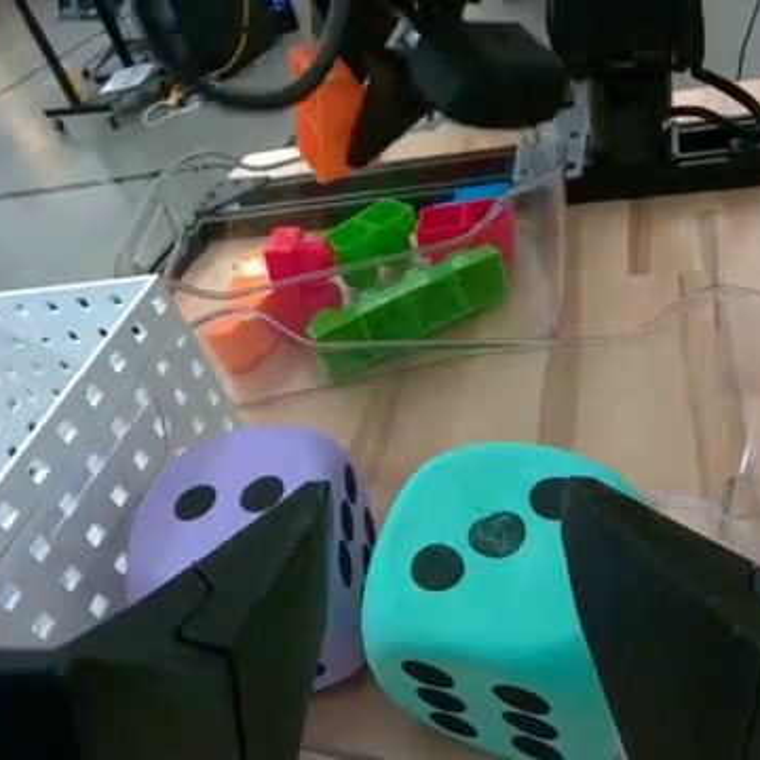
Q: Quick check: fingertips to the teal die located at <501, 581>, along the approach axis, how far (centimetres)?
A: 7.2 cm.
Q: I need to point straight at the teal die located at <501, 581>. How much left/right, how much up/down (centimetres)?
A: 2.2 cm right; 6.7 cm down.
